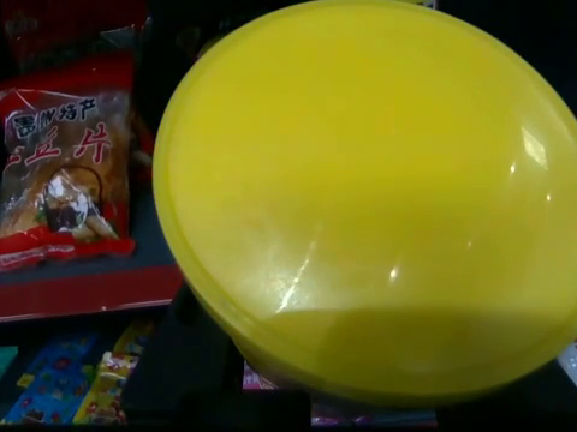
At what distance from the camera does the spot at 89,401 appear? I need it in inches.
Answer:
29.3 in
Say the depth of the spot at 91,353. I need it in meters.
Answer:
0.829 m
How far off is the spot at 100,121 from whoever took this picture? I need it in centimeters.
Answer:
46.2 cm
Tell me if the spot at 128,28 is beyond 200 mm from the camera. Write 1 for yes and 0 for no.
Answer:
1
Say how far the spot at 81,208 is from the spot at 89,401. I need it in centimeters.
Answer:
51.7 cm
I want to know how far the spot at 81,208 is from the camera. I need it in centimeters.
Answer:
41.7 cm
